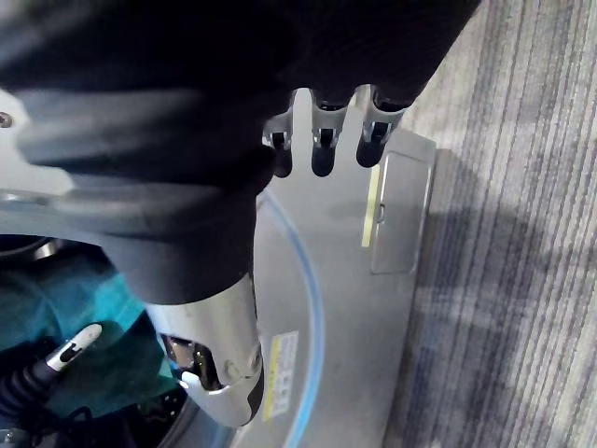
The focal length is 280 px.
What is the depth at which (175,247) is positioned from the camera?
63 mm

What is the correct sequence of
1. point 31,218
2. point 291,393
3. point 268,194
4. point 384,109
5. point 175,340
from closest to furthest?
point 175,340, point 384,109, point 31,218, point 268,194, point 291,393

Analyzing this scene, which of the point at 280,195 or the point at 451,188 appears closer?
the point at 280,195

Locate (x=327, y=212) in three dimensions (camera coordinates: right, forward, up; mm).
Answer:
(38, 295, 23)

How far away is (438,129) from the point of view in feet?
1.187

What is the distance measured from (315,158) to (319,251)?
151mm

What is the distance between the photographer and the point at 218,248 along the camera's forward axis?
69 mm

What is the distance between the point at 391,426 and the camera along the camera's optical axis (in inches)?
16.08

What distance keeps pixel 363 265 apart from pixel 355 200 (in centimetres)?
8.2

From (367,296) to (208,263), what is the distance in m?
0.317

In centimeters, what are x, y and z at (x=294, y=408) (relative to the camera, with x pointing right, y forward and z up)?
(0.3, 30.3, -18.9)

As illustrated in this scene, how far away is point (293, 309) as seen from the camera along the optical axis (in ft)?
0.928

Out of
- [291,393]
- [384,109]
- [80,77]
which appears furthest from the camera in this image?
[291,393]

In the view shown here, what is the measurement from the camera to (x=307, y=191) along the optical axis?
27.5 centimetres

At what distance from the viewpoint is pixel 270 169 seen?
0.216 feet

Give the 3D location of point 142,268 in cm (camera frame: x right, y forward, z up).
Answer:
(-3.6, 6.7, -0.8)

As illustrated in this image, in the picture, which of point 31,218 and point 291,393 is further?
point 291,393

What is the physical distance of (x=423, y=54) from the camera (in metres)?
0.064

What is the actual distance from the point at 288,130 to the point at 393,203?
26.3 centimetres

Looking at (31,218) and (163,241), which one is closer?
(163,241)

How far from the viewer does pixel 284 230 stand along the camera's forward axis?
26.4 centimetres

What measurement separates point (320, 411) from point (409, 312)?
176 mm

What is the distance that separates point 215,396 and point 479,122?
38.4cm
